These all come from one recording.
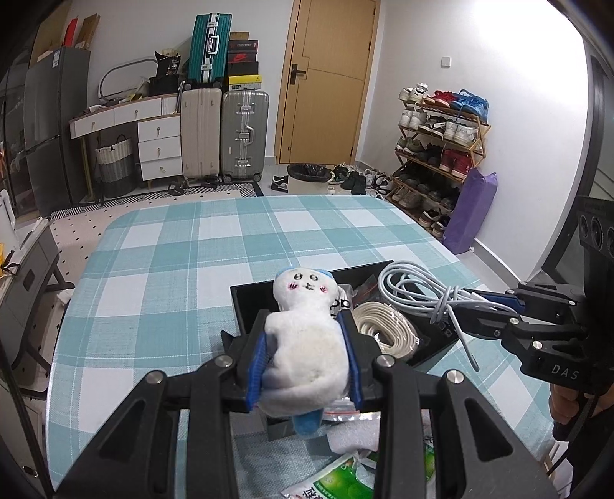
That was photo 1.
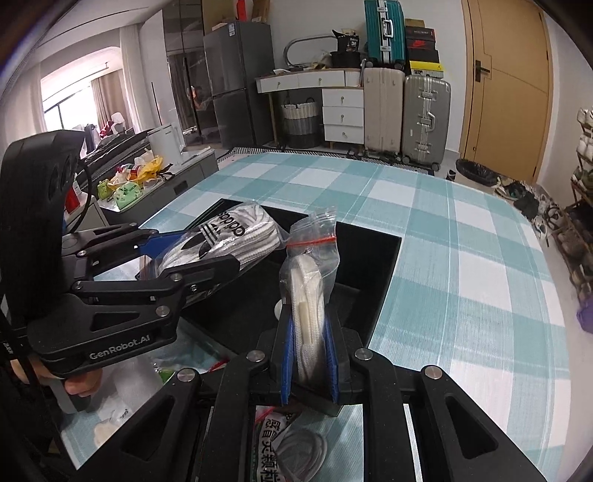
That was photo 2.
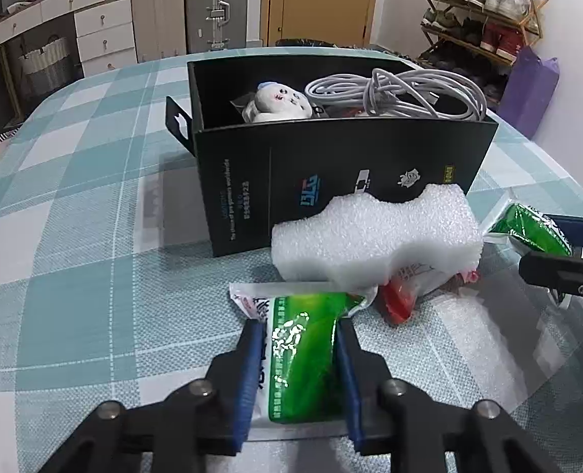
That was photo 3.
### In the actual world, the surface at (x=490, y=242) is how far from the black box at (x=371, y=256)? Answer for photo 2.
roughly 22.4 centimetres

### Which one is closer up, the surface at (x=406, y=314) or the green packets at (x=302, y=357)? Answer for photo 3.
It's the green packets at (x=302, y=357).

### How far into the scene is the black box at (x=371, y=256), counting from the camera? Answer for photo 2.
It's roughly 18.9 centimetres from the lens.

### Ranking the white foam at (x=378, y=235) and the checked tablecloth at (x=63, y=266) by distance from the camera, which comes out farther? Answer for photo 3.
The checked tablecloth is further away.

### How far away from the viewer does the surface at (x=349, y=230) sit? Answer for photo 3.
It's about 13.1 centimetres away.

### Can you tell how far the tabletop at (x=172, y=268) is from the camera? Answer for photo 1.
29.9 centimetres or so.

